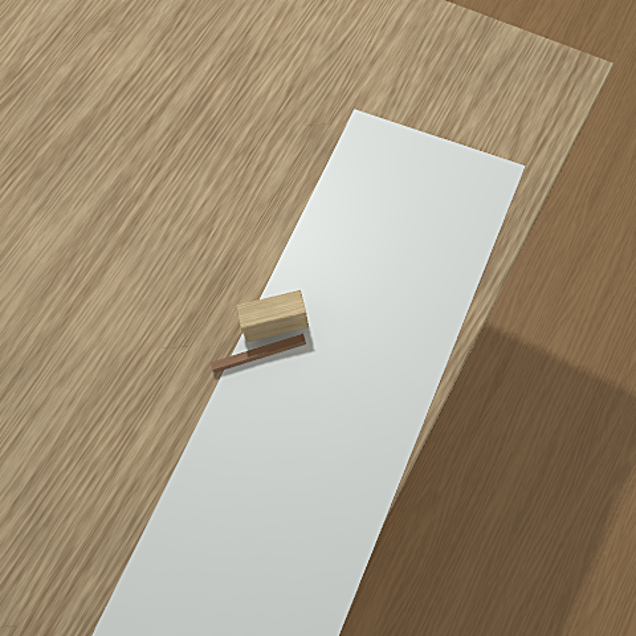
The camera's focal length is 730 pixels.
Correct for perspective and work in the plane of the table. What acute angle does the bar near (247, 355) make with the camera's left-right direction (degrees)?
17 degrees
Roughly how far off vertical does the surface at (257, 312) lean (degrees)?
90 degrees
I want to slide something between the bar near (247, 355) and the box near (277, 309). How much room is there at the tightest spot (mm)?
8 millimeters
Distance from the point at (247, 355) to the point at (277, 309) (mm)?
59 millimeters
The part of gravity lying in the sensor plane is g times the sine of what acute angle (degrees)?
21 degrees
